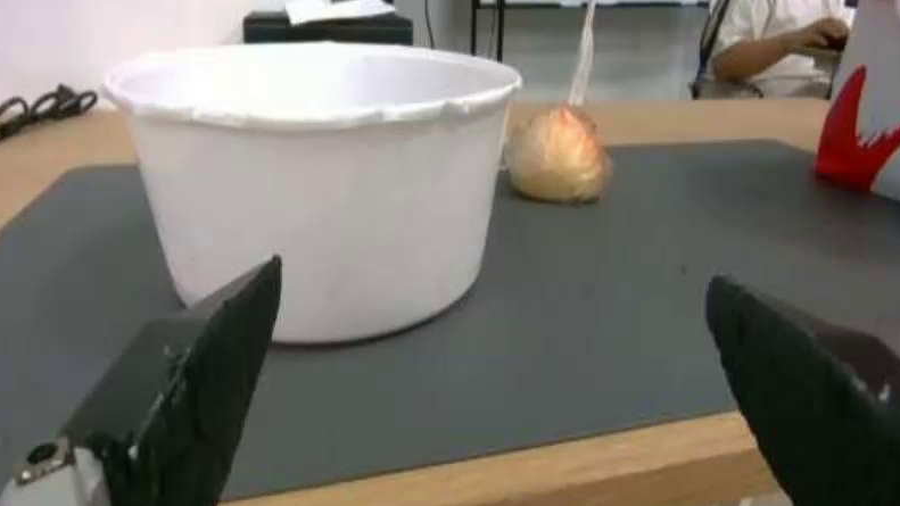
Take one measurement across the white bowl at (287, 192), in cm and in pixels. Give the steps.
Real size: about 18.2 cm
Edge pixels: (147, 192), (493, 192)
Size in the image = 493 - 147 = 346 px
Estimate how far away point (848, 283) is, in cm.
38.6
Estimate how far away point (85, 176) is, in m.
0.492
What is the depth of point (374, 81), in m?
0.424
